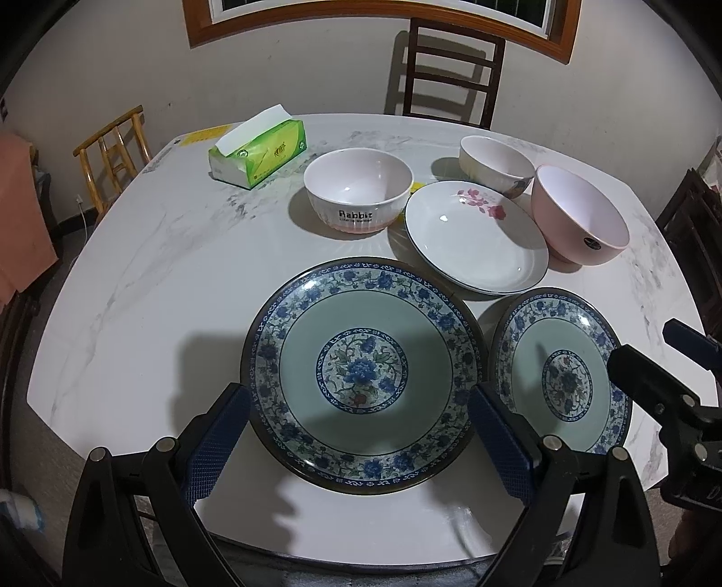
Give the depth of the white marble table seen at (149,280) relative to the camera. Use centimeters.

27.2 centimetres

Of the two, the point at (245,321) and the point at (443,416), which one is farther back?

the point at (245,321)

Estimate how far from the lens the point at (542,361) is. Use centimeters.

21.4 centimetres

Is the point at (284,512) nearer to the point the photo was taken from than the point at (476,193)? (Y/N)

Y

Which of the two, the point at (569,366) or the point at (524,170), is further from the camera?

the point at (524,170)

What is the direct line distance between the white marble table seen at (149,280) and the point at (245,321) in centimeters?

16.2 centimetres

